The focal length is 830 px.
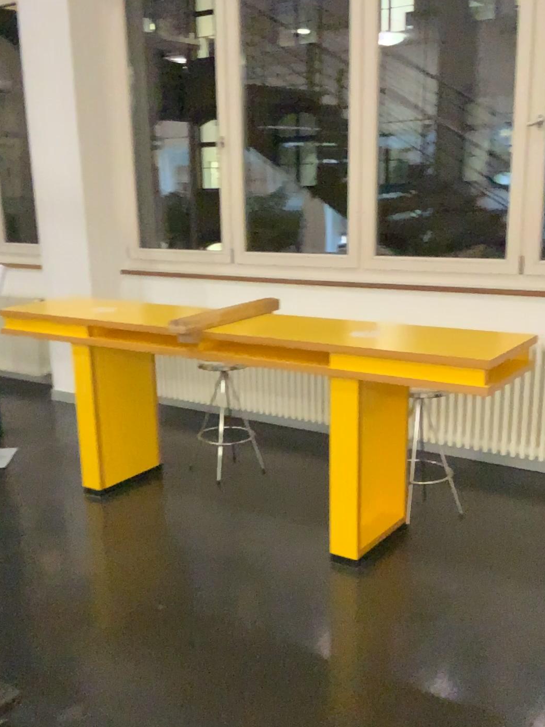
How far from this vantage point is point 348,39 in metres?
4.54

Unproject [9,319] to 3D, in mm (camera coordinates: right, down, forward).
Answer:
(-1374, -228, 4293)

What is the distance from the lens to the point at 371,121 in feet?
15.1

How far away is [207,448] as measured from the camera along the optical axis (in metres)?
4.64

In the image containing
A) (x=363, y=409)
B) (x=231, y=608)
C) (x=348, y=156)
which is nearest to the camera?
(x=231, y=608)

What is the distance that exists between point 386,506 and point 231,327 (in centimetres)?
98

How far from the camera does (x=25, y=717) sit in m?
2.31

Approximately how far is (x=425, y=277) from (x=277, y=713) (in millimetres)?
2688

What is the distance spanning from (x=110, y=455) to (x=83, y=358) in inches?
19.8

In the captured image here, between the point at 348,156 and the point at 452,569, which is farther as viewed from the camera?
the point at 348,156

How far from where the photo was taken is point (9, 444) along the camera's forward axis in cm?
482

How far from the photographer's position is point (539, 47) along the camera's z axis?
399 centimetres

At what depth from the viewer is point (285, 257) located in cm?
494

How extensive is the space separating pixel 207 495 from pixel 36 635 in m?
1.37

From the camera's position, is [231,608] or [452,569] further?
[452,569]

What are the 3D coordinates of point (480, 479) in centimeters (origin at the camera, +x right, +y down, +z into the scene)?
(101, 57, 406)

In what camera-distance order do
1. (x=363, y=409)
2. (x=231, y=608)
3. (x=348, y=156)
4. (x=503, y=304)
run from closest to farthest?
(x=231, y=608) < (x=363, y=409) < (x=503, y=304) < (x=348, y=156)

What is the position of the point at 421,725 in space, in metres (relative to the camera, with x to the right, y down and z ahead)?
(0.41, 1.00, 2.27)

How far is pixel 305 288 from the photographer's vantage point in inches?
190

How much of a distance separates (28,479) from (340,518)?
1826 mm

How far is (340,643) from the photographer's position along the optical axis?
2701 millimetres

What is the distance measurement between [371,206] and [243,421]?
4.62 ft
